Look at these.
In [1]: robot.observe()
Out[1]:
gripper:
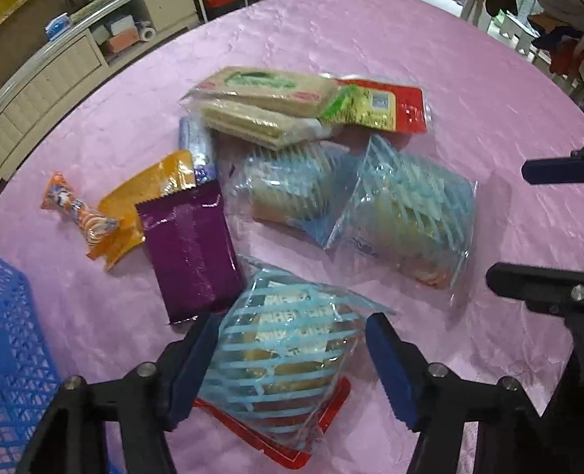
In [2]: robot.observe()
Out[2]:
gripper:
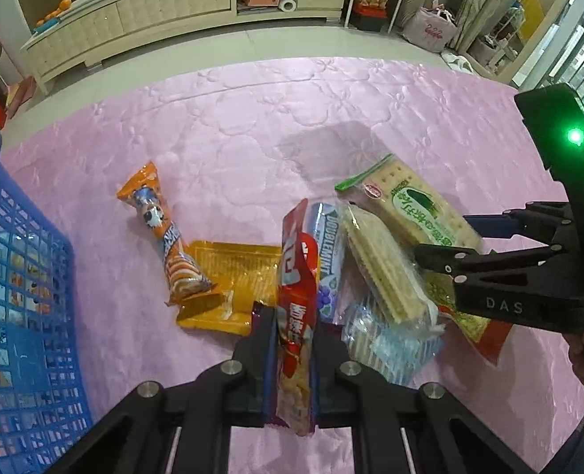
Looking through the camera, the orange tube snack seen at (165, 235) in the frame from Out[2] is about 15.9cm away.
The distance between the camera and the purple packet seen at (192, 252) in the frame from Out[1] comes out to 14.1cm.
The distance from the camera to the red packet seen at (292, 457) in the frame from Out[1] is 8.9cm.
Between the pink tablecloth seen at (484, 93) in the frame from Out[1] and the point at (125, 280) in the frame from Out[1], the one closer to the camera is the point at (125, 280) in the frame from Out[1].
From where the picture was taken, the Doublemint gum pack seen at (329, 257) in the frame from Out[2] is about 17.0cm away.
